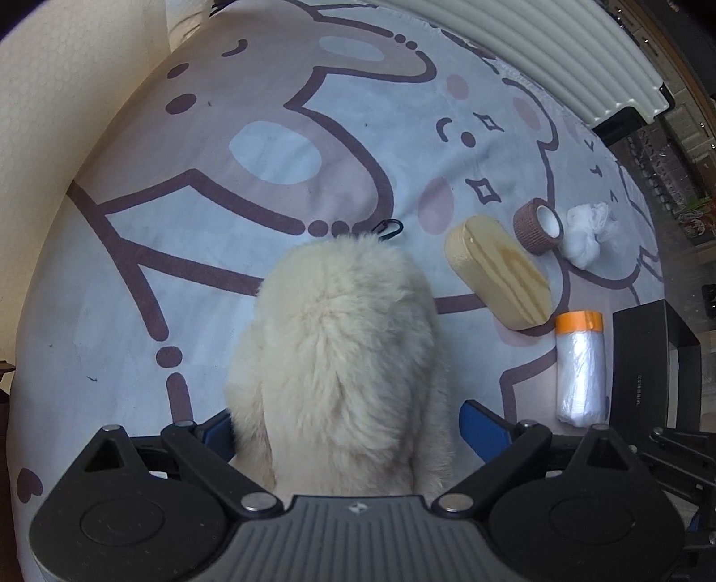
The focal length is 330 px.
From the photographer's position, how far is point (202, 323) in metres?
0.17

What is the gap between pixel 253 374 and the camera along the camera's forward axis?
0.399 ft

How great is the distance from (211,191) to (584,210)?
32.4 centimetres

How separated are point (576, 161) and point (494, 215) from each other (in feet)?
0.76

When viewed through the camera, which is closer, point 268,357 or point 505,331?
point 268,357

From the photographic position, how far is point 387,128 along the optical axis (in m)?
0.23

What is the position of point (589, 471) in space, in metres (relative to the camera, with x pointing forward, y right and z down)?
(0.062, 0.057, 0.035)

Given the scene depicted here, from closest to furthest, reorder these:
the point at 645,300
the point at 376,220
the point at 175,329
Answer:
the point at 175,329, the point at 376,220, the point at 645,300

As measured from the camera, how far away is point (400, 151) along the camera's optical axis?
0.745 ft

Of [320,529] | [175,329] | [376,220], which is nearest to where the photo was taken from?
[320,529]

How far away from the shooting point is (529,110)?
1.016ft

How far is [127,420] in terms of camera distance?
0.15 m

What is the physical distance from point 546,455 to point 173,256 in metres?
0.20

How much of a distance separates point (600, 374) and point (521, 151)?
233mm

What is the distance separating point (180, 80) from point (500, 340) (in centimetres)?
32.8

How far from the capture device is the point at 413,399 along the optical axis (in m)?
0.12

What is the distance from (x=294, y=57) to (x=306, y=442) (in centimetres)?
30.2

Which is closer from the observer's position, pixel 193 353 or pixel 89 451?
pixel 89 451

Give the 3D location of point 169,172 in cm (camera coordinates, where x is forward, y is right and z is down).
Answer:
(17.7, -12.4, -10.2)

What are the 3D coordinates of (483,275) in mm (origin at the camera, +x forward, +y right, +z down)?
(208, 83, -35)

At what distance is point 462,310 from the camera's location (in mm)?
219

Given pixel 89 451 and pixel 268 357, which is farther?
pixel 268 357

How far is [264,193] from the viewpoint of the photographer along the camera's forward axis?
0.627 feet
